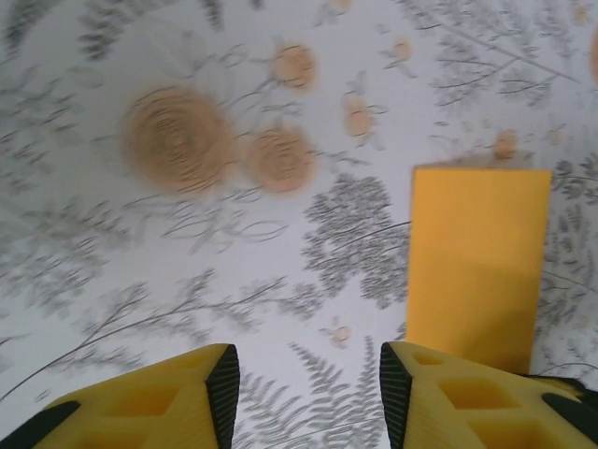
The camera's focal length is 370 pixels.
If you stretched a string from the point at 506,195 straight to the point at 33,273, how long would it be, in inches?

8.5 inches

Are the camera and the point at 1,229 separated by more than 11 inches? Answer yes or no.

No

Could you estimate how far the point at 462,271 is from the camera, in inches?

7.7 inches

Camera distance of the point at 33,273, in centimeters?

12.3 centimeters

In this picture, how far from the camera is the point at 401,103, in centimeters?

17.9 centimeters

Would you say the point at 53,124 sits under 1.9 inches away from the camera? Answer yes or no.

No

